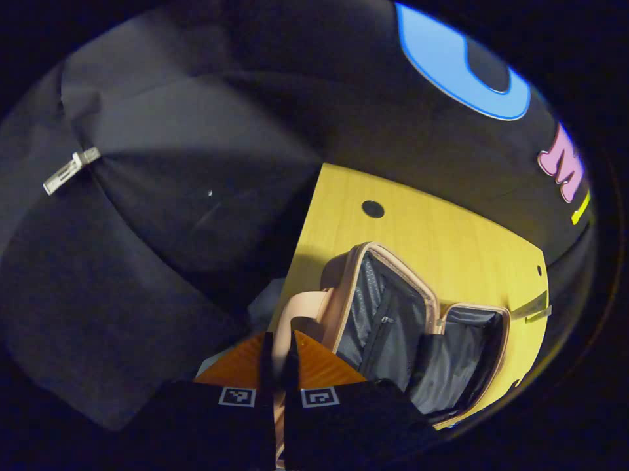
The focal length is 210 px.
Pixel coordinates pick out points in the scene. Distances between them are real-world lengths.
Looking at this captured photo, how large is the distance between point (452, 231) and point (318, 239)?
0.369m

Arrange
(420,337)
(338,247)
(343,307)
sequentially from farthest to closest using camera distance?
1. (338,247)
2. (420,337)
3. (343,307)

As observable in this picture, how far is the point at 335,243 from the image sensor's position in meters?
0.372

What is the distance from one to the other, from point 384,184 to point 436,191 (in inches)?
5.82

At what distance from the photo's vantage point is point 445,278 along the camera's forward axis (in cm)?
38.2

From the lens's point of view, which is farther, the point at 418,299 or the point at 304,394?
the point at 418,299

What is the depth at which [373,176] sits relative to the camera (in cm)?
51.4

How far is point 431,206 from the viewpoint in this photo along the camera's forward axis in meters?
0.501

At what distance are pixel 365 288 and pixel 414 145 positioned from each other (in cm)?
32.6

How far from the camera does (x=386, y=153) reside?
1.324 ft

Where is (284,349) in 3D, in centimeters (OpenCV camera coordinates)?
(-1.6, 7.8, 10.9)

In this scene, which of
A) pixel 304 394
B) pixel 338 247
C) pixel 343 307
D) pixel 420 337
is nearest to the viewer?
pixel 304 394

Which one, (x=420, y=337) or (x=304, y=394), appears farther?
(x=420, y=337)

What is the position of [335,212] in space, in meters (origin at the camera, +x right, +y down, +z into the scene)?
(0.041, -0.051, 0.418)

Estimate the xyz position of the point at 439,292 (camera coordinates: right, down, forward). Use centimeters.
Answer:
(25.8, 12.7, 36.1)

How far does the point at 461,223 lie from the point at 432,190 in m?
0.143

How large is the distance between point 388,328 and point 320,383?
0.234 m

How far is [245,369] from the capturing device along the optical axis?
0.078 metres

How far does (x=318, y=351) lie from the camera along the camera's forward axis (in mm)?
105

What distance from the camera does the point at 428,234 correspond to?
1.448ft

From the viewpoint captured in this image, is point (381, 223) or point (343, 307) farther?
point (381, 223)

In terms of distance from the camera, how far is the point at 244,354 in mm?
95

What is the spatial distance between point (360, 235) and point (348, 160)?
211mm
